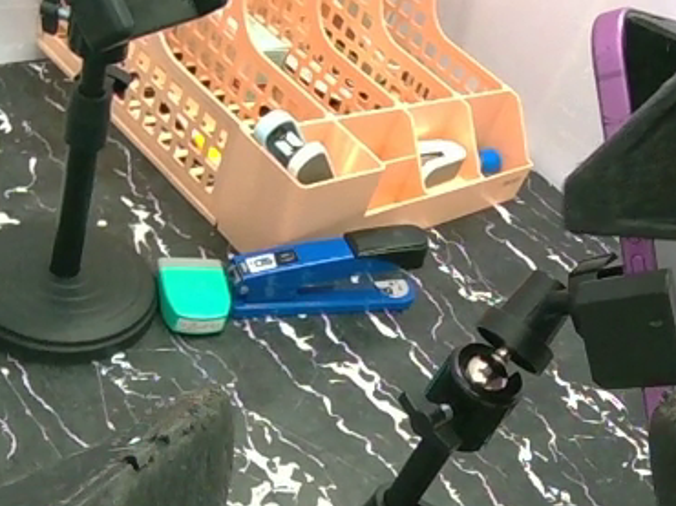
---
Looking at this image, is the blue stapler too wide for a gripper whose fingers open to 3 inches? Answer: no
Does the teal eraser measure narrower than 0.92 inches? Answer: no
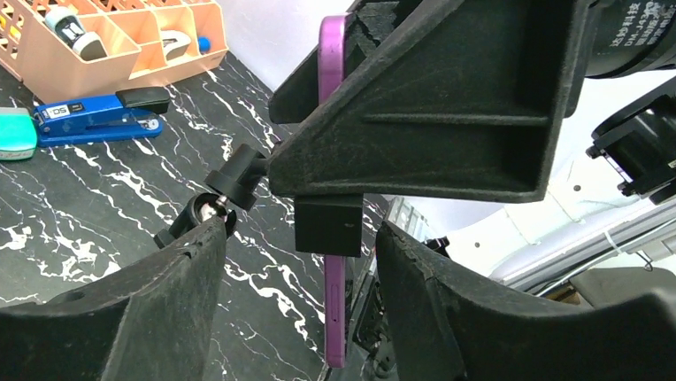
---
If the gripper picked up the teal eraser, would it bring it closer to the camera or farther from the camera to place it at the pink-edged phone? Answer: closer
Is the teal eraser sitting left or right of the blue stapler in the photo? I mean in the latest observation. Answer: left
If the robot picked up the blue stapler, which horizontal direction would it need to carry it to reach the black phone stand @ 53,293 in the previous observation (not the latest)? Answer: left
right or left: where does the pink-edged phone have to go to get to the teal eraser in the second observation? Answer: left
